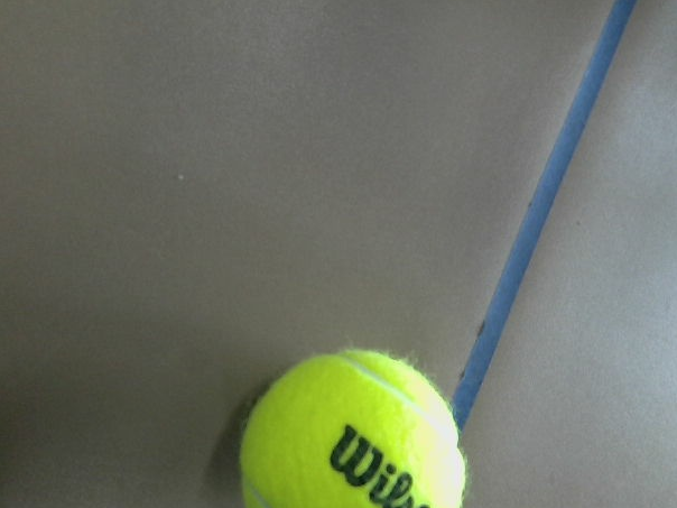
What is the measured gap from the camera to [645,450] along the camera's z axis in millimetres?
245

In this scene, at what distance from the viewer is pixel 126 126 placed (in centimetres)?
17.0

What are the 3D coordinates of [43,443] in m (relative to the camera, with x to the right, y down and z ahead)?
(-0.096, 0.061, 0.168)

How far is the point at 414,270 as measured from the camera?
0.204 m

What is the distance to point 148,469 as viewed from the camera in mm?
179

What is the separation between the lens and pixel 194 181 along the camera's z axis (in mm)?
177

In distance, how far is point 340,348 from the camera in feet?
0.645

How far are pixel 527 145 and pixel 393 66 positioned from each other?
0.219ft

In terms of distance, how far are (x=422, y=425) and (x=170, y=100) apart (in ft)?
0.428

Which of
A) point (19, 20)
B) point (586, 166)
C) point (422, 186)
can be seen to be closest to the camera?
point (19, 20)

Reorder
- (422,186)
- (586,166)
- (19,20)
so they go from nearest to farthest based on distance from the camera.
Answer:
1. (19,20)
2. (422,186)
3. (586,166)

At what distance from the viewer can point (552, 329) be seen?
0.225 m

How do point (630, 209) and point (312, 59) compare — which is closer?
point (312, 59)

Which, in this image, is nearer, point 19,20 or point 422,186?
point 19,20

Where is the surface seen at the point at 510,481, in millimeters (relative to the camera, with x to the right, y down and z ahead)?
(74, 97, 222)

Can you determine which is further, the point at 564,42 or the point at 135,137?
the point at 564,42

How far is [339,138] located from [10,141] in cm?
10.7

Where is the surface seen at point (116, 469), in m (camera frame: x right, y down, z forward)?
(-0.075, 0.073, 0.176)

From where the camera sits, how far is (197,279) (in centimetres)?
18.0

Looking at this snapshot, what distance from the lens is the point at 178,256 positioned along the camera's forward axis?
178mm

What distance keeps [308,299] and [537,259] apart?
101 millimetres

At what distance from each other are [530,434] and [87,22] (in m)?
0.230

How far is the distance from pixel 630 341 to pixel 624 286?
0.026 m
